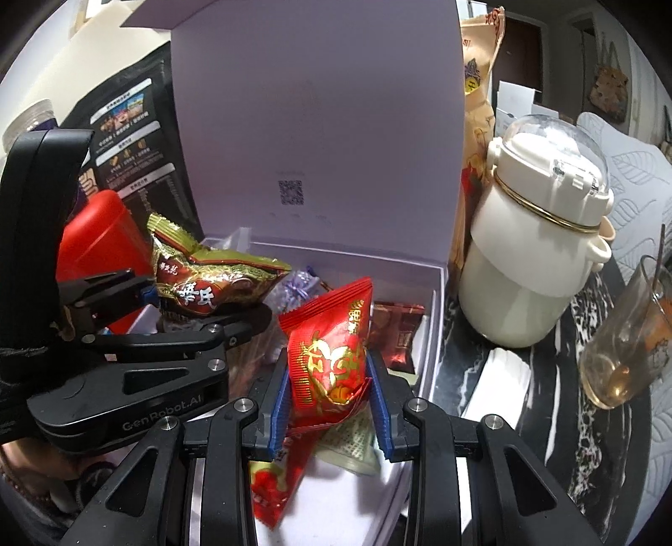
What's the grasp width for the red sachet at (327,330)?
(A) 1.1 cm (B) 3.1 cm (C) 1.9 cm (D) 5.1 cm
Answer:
(B)
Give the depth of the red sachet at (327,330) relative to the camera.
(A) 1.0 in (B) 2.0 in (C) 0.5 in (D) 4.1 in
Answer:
(D)
